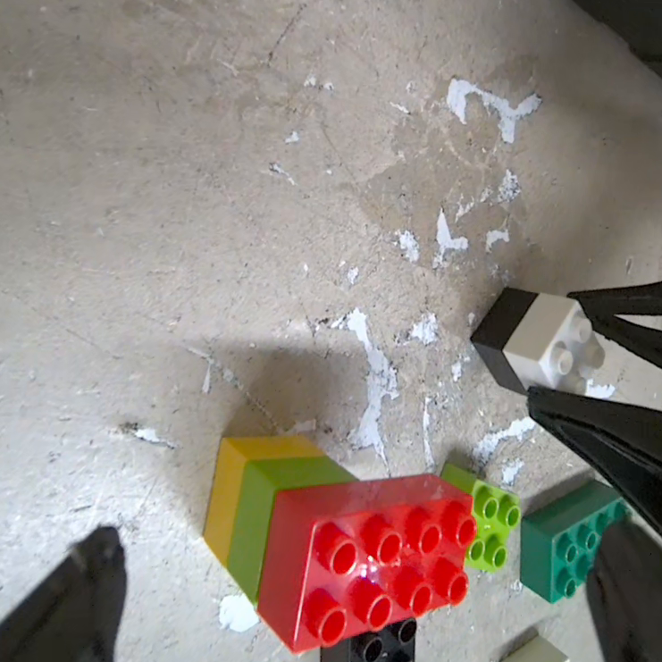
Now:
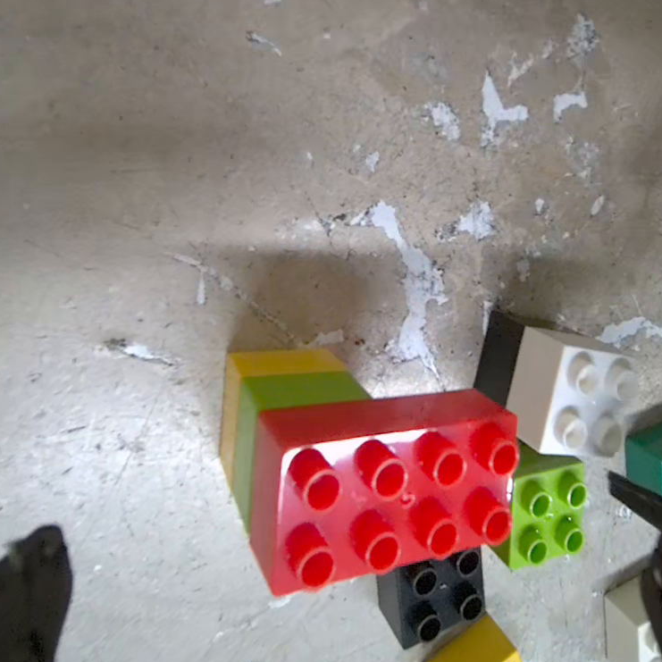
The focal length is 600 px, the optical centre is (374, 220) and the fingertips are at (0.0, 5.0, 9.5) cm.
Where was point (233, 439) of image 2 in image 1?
[230, 518]
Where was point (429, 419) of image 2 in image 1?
[411, 497]
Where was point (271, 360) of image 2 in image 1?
[259, 445]
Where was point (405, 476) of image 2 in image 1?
[399, 545]
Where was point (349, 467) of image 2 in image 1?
[357, 538]
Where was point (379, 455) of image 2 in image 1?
[380, 527]
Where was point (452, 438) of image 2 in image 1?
[431, 513]
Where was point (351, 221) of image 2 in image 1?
[332, 324]
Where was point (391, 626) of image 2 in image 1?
out of view
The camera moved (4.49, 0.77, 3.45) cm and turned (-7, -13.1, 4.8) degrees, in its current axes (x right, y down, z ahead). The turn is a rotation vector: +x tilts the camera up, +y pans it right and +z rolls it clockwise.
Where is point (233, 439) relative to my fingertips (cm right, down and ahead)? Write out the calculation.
In image 1: (230, 518)
Lens distortion: small
Without the rotation = (230, 518) rotated by (7, 13.1, -4.8) degrees = (394, 430)
Shift in x = 394 − 233 = 161 px
Pixels from centre = 394 − 374 = 20 px
Depth = (focal length × move right − pixels from centre × move ahead) ÷ shift = (600 × 4.49 − 20 × 3.45) ÷ 161 = (2694 − 69) ÷ 161 = 2625 ÷ 161 = 16.3 cm
Right of the camera ≈ -3.8 cm
Down from the camera ≈ 5.6 cm
Offset = (right, down, depth) − fingertips = (-3.8, 5.6, 16.3) − (0.0, 5.0, 9.5) = (-3.8, 0.6, 6.8) cm
If I closed now, would that point be between the fingertips? no
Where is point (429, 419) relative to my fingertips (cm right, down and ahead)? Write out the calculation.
In image 1: (411, 497)
Lens distortion: small
Without the rotation = (411, 497) rotated by (7, 13.1, -4.8) degrees = (568, 413)
Shift in x = 568 − 429 = 139 px
Pixels from centre = 568 − 374 = 194 px
Depth = (focal length × move right − pixels from centre × move ahead) ÷ shift = (600 × 4.49 − 194 × 3.45) ÷ 139 = (2694 − 669.3) ÷ 139 = 2024.7 ÷ 139 = 14.6 cm
Right of the camera ≈ 1.3 cm
Down from the camera ≈ 4.5 cm
Offset = (right, down, depth) − fingertips = (1.3, 4.5, 14.6) − (0.0, 5.0, 9.5) = (1.3, -0.5, 5.1) cm
If I closed now, would that point be between the fingertips? no
